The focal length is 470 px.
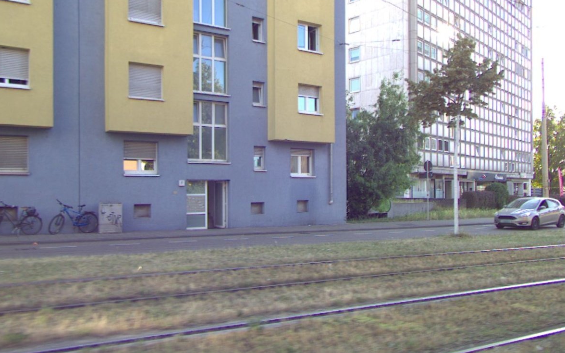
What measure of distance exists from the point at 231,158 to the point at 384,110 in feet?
38.0

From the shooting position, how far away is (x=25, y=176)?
1576 centimetres

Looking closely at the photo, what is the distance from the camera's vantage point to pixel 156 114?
1786 cm

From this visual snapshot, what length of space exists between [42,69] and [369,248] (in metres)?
12.2

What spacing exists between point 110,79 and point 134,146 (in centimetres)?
264

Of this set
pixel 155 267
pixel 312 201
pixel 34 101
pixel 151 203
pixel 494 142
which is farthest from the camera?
pixel 494 142

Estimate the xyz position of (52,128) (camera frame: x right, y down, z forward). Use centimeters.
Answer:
(-819, -166, 1627)

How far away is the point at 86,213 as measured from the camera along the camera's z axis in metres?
16.6

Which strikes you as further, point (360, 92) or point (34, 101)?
point (360, 92)

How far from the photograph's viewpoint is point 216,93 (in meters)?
20.2

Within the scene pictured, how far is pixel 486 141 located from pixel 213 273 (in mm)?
59189

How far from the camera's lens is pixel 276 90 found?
20949mm

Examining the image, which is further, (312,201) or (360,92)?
(360,92)

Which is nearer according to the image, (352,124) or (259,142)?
(259,142)

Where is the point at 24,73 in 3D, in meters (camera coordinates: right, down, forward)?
(-8.77, -3.36, 15.50)

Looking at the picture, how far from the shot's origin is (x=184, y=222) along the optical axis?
19.0 meters

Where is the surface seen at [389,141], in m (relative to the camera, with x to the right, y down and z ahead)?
(5.85, -1.82, 26.71)

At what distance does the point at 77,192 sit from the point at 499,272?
1399 centimetres

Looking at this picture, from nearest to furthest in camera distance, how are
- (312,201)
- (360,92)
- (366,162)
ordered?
(312,201) → (366,162) → (360,92)

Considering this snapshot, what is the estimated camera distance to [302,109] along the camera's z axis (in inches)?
869

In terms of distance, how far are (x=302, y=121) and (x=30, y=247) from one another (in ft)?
41.4

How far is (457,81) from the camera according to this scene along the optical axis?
14.7 meters

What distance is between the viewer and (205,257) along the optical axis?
9.51 metres
